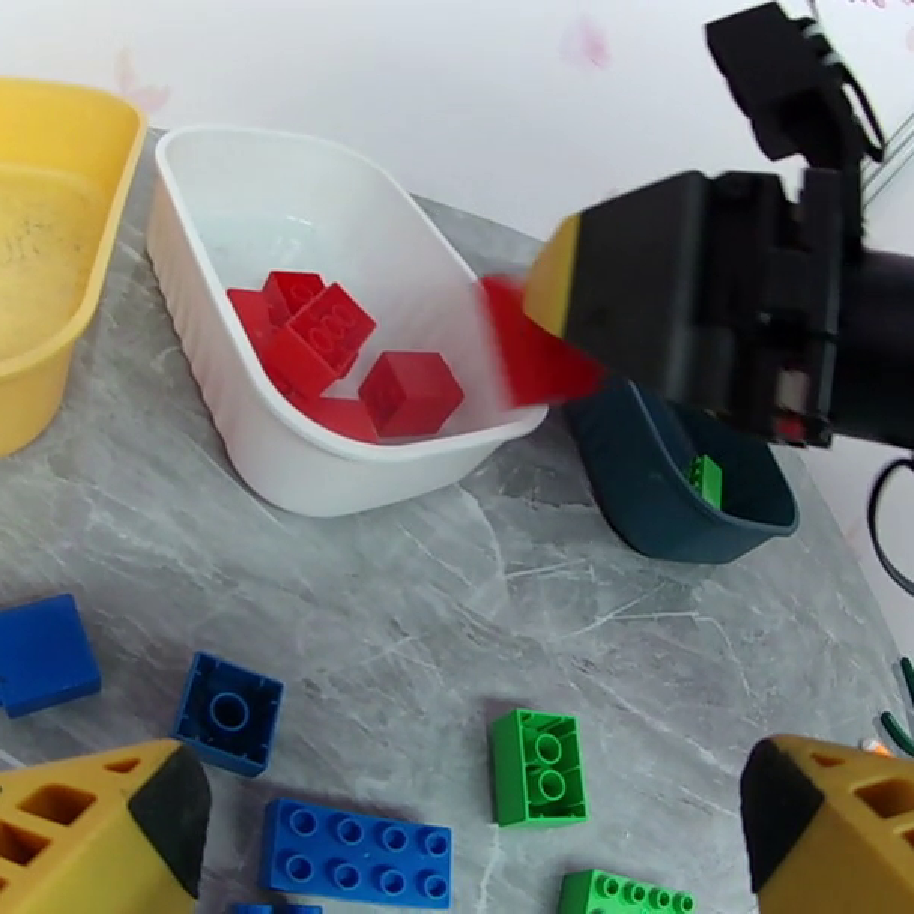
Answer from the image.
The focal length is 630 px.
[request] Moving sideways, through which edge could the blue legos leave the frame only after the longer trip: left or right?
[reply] Right
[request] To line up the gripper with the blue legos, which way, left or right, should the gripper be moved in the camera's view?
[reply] Left
